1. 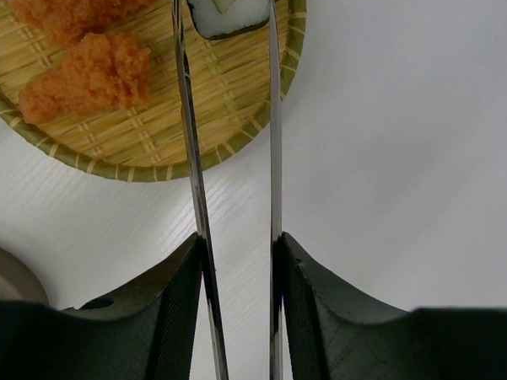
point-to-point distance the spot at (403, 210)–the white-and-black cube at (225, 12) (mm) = 189
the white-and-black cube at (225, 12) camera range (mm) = 165
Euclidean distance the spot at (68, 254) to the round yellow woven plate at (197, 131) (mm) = 126
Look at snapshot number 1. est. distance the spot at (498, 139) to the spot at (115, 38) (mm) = 267
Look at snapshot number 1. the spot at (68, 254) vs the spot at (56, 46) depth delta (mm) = 51
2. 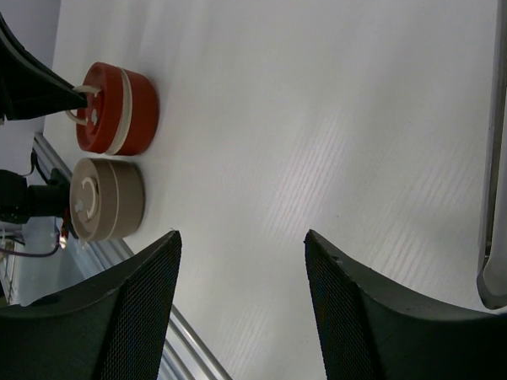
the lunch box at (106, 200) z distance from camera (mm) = 416
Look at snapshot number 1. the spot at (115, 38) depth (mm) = 153
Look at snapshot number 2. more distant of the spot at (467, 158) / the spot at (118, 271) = spot at (467, 158)
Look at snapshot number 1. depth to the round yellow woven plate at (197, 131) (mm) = 196
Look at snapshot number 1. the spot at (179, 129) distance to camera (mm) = 194
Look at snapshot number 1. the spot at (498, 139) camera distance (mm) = 247
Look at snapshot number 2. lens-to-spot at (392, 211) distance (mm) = 225
